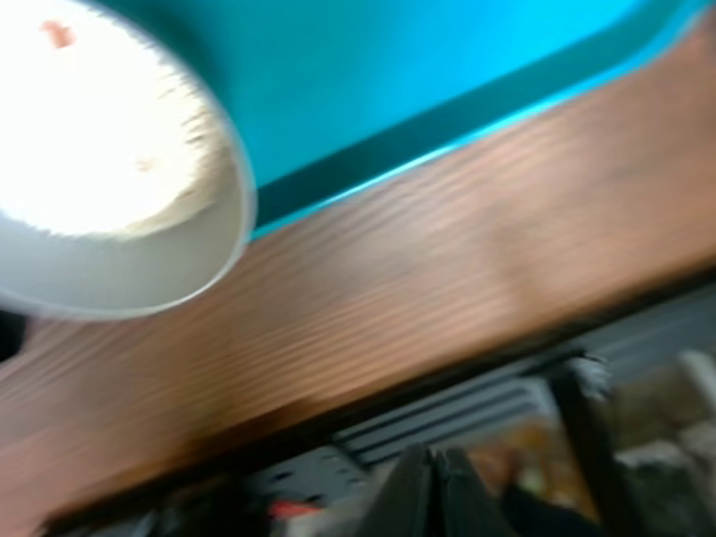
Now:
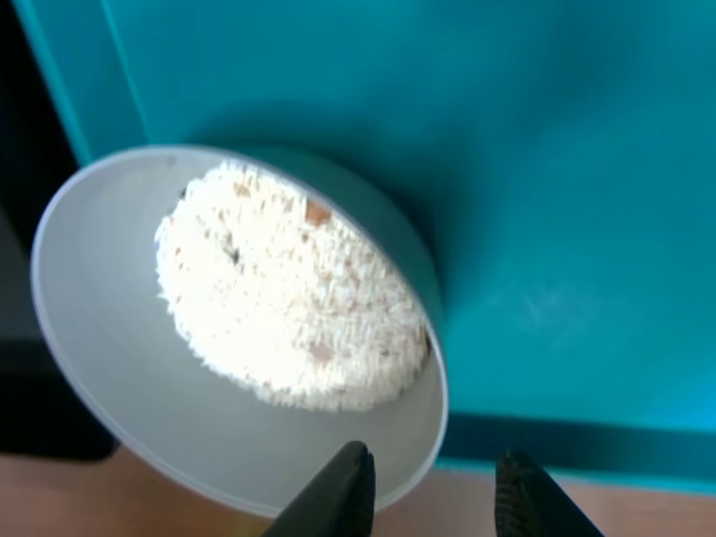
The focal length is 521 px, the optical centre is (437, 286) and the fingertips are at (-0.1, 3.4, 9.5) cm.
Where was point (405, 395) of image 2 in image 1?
[234, 170]
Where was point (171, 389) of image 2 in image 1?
[39, 263]
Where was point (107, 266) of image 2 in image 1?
out of view
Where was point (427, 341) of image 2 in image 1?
[223, 111]
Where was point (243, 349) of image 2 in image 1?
[81, 202]
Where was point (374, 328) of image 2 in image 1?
[177, 120]
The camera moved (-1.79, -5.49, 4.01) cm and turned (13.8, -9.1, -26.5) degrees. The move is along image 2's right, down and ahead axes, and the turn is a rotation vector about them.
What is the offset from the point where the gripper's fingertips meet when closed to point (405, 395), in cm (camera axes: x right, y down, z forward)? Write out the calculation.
In image 1: (234, 170)
Lens distortion: small
Corrected for the turn = (234, 170) rotated by (-13.8, 9.1, 26.5) degrees = (367, 242)
Parallax in y = 242 - 395 = -153 px
Pixels from centre = 242 - 286 = -44 px
Depth = (focal length * move down - pixels from centre * move ahead) / parallax = (521 * (-5.49) - (-44) * 4.01) / (-153) = (-2860.29 - (-176.44)) / (-153) = -2683.85 / (-153) = 17.5 cm
Right of the camera = (x - centre x) * depth / focal length = (405 - 437) * 17.5 / 521 = -1.1 cm
Down from the camera = (y - centre y) * depth / focal length = (395 - 286) * 17.5 / 521 = 3.7 cm
Offset = (right, down, depth) - fingertips = (-1.1, 3.7, 17.5) - (-0.1, 3.4, 9.5) = (-1.0, 0.3, 8.0) cm
If I closed now, would that point be between the fingertips? no
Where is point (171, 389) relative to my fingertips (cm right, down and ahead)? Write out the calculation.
In image 1: (39, 263)
Lens distortion: small
Corrected for the turn = (39, 263) rotated by (-13.8, 9.1, 26.5) degrees = (179, 242)
Parallax in y = 242 - 389 = -147 px
Pixels from centre = 242 - 286 = -44 px
Depth = (focal length * move down - pixels from centre * move ahead) / parallax = (521 * (-5.49) - (-44) * 4.01) / (-147) = (-2860.29 - (-176.44)) / (-147) = -2683.85 / (-147) = 18.3 cm
Right of the camera = (x - centre x) * depth / focal length = (171 - 437) * 18.3 / 521 = -9.3 cm
Down from the camera = (y - centre y) * depth / focal length = (389 - 286) * 18.3 / 521 = 3.6 cm
Offset = (right, down, depth) - fingertips = (-9.3, 3.6, 18.3) - (-0.1, 3.4, 9.5) = (-9.2, 0.2, 8.8) cm
If I closed now, would that point be between the fingertips? no
